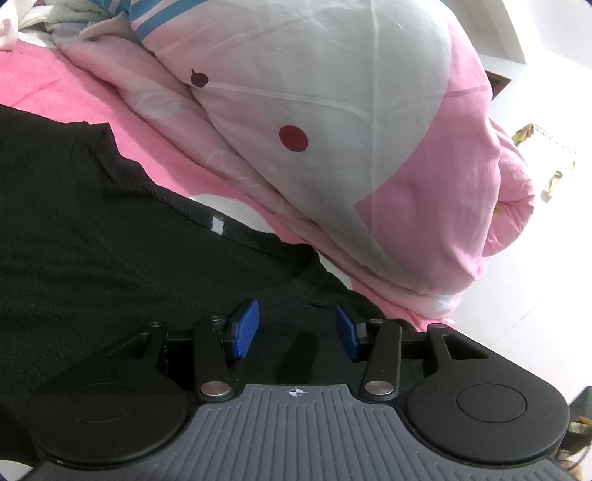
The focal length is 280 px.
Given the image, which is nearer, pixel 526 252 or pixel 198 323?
pixel 198 323

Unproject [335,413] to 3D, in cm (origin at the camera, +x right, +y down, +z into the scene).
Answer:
(0.9, 3.8, 5.3)

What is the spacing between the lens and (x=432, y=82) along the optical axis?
5.42 inches

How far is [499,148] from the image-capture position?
0.160m

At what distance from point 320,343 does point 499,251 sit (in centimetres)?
37.4

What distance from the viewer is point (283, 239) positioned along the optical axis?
0.764ft

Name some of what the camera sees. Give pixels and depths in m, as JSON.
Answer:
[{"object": "black cotton T-shirt", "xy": [111, 266], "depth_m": 0.097}, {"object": "blank white neck tag", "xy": [217, 224], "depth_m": 0.176}]

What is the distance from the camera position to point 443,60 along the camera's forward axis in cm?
13.0

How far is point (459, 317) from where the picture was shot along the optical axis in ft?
3.881

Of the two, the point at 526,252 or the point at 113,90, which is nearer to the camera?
the point at 113,90

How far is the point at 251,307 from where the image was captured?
0.416ft

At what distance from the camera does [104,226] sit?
0.343 ft

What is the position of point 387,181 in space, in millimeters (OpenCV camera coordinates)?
(62, -43, 182)

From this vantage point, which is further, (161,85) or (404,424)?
(161,85)

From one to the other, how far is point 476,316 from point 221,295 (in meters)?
1.381

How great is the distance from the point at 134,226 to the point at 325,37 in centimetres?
15.2

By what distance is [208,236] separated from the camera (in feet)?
0.532

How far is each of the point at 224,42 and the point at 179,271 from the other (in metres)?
0.149
